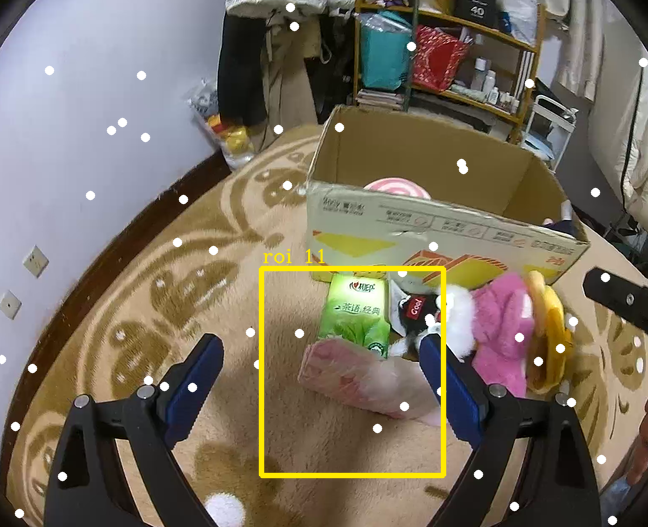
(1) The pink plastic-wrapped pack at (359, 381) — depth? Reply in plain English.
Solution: The pink plastic-wrapped pack at (359, 381) lies at roughly 15.2cm from the camera.
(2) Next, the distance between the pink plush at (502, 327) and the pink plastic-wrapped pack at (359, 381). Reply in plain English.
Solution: From the pink plush at (502, 327) to the pink plastic-wrapped pack at (359, 381) it is 10.3cm.
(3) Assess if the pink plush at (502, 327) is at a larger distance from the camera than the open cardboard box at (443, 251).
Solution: no
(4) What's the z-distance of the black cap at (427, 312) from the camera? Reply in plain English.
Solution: Relative to the camera, the black cap at (427, 312) sits at a depth of 18.2cm.
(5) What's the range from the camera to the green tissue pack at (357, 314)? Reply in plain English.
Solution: The scene depth at the green tissue pack at (357, 314) is 19.1cm.
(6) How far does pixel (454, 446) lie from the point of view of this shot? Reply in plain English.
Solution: Pixel (454, 446) appears at a camera distance of 15.0cm.
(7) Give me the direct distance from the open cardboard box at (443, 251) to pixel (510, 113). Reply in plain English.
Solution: The distance of the open cardboard box at (443, 251) from pixel (510, 113) is about 99.1cm.
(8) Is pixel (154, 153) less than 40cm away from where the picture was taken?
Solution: no
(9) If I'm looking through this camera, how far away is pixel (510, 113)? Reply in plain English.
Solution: Along the camera's viewing axis, pixel (510, 113) is 68.3cm out.
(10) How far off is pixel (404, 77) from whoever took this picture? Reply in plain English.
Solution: Pixel (404, 77) has a depth from the camera of 74.3cm.
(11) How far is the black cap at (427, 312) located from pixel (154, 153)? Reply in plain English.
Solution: The estimated distance from pixel (154, 153) to the black cap at (427, 312) is 109.0cm.
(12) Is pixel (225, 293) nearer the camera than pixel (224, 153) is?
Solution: yes
